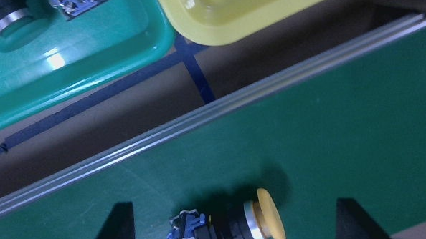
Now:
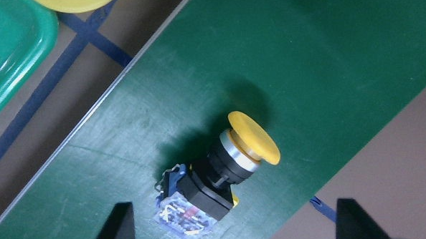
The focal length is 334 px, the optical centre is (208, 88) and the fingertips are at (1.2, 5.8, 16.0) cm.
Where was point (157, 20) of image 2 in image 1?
[244, 70]
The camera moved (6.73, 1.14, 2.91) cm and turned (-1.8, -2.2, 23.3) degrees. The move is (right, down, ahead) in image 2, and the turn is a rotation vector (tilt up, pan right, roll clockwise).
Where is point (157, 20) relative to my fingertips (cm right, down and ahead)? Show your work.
Match in image 1: (244, 70)
Lens distortion: small
Without the rotation = (244, 70) rotated by (1.8, 2.2, -23.3) degrees = (245, 44)
Parallax in x = 245 - 157 = 88 px
Pixels from centre = 245 - 208 = 37 px
Depth = (focal length * move right - pixels from centre * move ahead) / parallax = (334 * 6.73 - 37 * 2.91) / 88 = (2247.82 - 107.67) / 88 = 2140.15 / 88 = 24.3 cm
Right of the camera = (x - centre x) * depth / focal length = (157 - 208) * 24.3 / 334 = -3.7 cm
Down from the camera = (y - centre y) * depth / focal length = (20 - 88) * 24.3 / 334 = -4.9 cm
From the fingertips = (right, down, depth) - fingertips = (-3.7, -4.9, 24.3) - (1.2, 5.8, 16.0) = (-4.9, -10.7, 8.3) cm
Would closing now pinch that exact spot? no
